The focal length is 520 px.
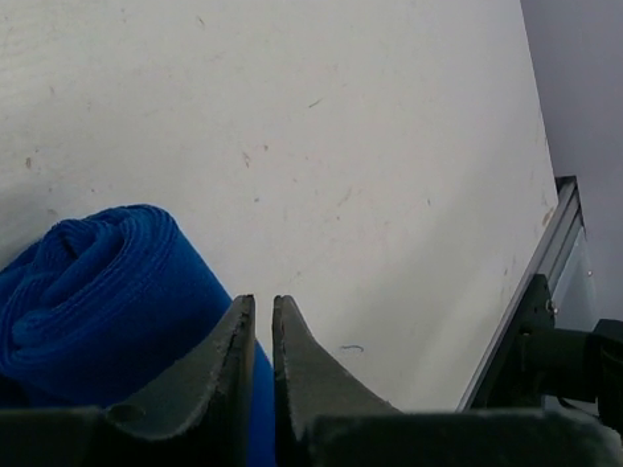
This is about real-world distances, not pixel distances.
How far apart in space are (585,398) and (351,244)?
0.957 feet

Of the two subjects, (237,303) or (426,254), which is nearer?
(237,303)

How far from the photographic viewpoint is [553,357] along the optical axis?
1.540 ft

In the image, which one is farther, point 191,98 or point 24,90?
point 191,98

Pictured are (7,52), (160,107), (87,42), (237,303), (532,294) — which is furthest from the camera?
(532,294)

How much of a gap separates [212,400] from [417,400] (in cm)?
32.2

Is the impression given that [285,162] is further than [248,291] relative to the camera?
Yes

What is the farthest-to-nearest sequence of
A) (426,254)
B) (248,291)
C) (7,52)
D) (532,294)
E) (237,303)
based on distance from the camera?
(532,294), (426,254), (248,291), (7,52), (237,303)

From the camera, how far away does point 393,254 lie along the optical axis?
0.348 metres

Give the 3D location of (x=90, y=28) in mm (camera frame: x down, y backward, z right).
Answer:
(-76, -186, -82)

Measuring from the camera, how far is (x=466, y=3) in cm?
44.8

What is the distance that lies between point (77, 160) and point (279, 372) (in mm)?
131

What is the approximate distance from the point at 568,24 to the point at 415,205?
0.382 m

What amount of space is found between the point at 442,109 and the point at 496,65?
0.443ft

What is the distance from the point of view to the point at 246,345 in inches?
4.09

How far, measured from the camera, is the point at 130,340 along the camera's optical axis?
137 mm

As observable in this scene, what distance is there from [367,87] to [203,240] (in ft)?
0.529

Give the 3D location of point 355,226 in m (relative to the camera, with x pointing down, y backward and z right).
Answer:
(-0.004, -0.314, 0.026)

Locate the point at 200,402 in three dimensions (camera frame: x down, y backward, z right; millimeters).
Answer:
(25, -76, -16)

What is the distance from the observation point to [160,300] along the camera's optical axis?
0.140 m

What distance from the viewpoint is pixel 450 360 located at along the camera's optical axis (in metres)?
0.414

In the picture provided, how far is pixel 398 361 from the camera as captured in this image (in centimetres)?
35.3

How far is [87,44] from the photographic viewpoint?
0.185 metres
